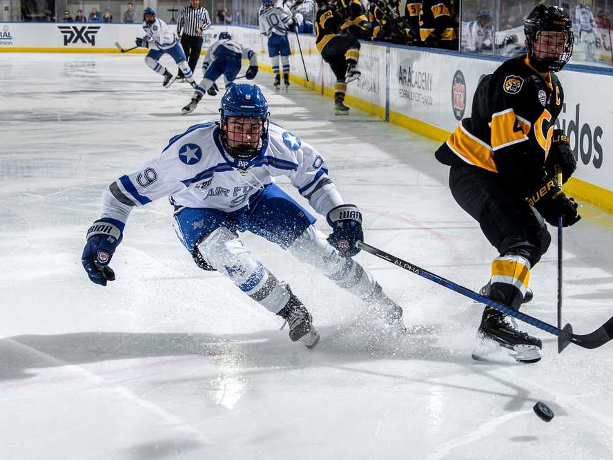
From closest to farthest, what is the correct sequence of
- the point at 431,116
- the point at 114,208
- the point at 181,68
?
the point at 114,208, the point at 431,116, the point at 181,68

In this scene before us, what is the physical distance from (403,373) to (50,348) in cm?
121

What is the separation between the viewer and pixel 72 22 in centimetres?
2251

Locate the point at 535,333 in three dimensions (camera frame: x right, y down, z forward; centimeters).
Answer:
(82, 37, 299)

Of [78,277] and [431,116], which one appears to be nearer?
[78,277]

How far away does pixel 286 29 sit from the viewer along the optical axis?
1332 cm

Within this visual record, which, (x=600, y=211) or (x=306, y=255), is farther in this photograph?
(x=600, y=211)

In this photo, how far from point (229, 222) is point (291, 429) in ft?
3.16

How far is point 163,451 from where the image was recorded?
2126 millimetres

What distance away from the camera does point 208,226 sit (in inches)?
114

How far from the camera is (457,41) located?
8.07 m

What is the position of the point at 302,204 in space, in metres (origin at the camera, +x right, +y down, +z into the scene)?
(-0.02, -0.17, 5.36)

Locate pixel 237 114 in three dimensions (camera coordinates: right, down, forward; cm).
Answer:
(-22, -37, 270)

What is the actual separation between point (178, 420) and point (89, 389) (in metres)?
0.38

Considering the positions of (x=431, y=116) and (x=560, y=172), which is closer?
(x=560, y=172)

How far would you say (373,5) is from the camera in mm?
10552

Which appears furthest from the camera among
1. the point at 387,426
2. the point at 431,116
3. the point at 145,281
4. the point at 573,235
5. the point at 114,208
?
the point at 431,116

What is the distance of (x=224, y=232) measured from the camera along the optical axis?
2858 mm

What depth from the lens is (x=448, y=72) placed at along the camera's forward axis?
291 inches

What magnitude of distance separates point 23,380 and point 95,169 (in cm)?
388

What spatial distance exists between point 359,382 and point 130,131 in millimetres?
6207

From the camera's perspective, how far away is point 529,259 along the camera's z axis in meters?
2.69

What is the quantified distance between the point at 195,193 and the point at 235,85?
0.40 metres
